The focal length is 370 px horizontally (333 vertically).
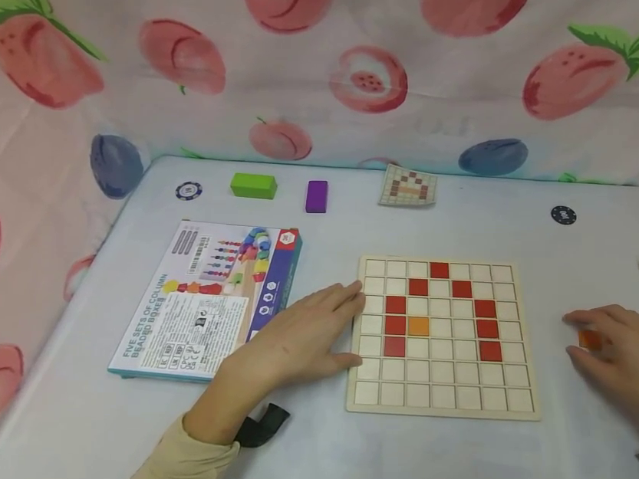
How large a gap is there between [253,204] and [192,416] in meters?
0.341

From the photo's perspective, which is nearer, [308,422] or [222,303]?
[308,422]

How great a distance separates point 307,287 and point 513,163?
37.9 cm

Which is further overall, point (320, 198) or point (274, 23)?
point (320, 198)

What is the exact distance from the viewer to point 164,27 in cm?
44.5

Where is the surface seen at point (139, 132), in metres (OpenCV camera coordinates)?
(-0.262, -0.177, 0.603)

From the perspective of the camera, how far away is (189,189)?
630 millimetres

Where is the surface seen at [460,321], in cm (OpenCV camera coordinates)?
(18.1, 11.7, 45.1)

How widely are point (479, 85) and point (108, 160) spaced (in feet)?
1.709

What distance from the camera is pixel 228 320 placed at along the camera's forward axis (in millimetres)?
463

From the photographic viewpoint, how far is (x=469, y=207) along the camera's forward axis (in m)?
0.547

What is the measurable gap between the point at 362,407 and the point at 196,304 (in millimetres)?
239

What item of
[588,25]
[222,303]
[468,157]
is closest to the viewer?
[588,25]

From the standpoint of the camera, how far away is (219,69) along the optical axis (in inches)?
18.52

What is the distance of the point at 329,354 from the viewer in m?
0.394

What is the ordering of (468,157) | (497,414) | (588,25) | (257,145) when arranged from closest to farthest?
(588,25)
(497,414)
(468,157)
(257,145)

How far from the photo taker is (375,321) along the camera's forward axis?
0.466m

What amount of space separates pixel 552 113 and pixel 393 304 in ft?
1.122

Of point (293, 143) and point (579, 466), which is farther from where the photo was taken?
point (293, 143)

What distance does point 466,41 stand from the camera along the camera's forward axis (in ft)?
1.223

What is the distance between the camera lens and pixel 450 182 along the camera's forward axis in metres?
0.584

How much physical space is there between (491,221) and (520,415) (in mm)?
297

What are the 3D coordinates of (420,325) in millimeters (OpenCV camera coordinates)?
(129, 122, 455)
